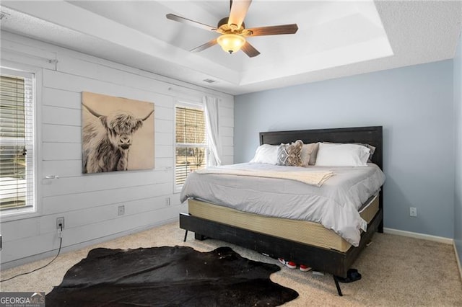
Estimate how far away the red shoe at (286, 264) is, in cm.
237.3
